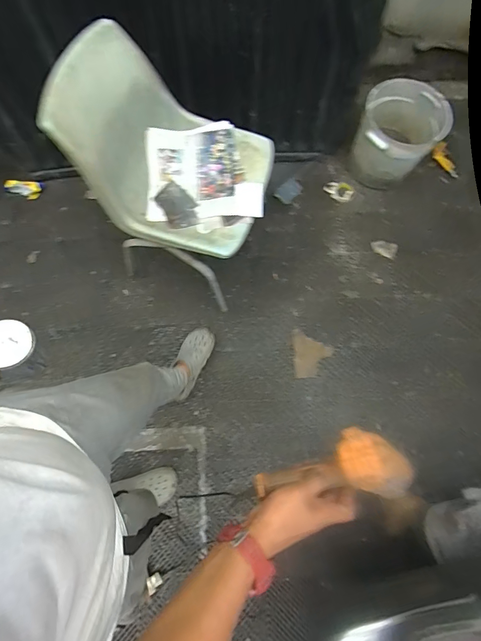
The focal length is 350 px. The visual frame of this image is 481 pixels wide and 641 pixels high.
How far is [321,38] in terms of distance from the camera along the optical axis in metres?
1.181

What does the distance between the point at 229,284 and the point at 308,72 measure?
2.706 ft

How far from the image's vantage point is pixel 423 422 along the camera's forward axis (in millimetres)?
1324

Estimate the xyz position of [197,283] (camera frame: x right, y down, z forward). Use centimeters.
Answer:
(-17.4, -15.0, 144.0)

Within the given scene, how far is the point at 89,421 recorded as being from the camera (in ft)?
1.936

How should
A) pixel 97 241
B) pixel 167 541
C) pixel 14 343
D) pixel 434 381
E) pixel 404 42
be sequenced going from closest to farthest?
pixel 14 343, pixel 167 541, pixel 434 381, pixel 97 241, pixel 404 42

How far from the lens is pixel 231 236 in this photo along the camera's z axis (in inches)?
42.18

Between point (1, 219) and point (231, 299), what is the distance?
3.403 feet

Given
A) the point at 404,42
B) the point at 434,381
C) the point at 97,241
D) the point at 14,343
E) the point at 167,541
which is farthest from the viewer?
the point at 404,42

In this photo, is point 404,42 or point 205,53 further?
point 404,42

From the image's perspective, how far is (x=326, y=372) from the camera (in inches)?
54.33

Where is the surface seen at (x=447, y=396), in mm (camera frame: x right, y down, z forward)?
(777, 288, 1334)

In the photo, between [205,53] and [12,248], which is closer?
[205,53]

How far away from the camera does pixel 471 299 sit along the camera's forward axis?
1409mm

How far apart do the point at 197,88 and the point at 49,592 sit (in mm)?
1623

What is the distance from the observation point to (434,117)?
1.380m

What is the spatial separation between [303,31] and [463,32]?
1.314 meters

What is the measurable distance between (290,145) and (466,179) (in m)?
0.788

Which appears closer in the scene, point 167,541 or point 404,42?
point 167,541

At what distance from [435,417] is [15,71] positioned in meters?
1.947

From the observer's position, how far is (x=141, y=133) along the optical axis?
3.544 feet

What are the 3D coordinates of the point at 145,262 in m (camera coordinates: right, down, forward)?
(-0.393, -0.239, 1.465)

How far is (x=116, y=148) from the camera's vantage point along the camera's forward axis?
963 millimetres
